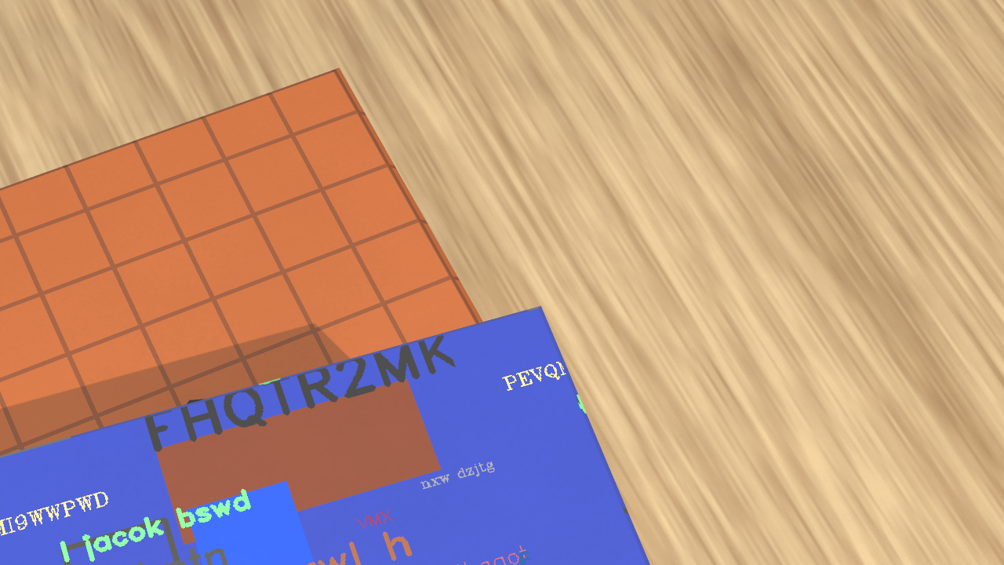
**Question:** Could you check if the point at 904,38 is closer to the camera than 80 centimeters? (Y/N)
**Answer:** N

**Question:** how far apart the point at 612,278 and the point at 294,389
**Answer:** 89.1 centimeters

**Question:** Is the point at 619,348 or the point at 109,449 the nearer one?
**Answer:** The point at 109,449

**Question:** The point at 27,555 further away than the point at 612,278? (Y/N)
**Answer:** N

